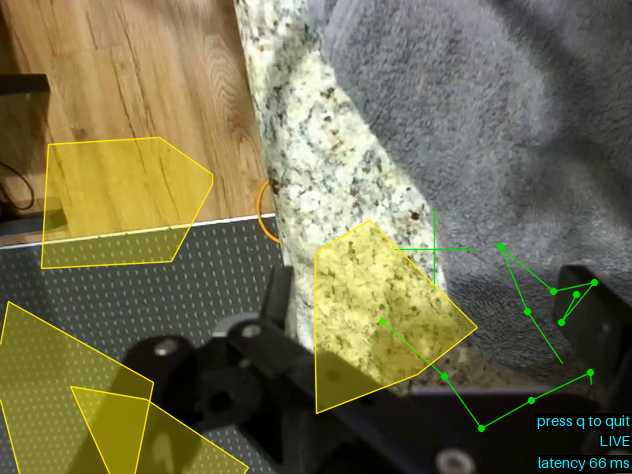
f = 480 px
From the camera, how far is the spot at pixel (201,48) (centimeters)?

110.6

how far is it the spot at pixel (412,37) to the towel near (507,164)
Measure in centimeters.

7.5

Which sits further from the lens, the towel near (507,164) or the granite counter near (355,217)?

granite counter

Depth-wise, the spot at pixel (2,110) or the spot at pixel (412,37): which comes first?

spot at pixel (412,37)

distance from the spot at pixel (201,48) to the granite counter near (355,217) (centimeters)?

95.9

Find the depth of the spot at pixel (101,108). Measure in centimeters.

118.0

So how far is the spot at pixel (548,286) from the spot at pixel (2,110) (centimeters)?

134.7

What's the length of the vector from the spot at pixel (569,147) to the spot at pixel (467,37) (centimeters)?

8.0

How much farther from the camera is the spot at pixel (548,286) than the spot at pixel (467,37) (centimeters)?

3.3

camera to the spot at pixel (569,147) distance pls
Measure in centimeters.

23.8

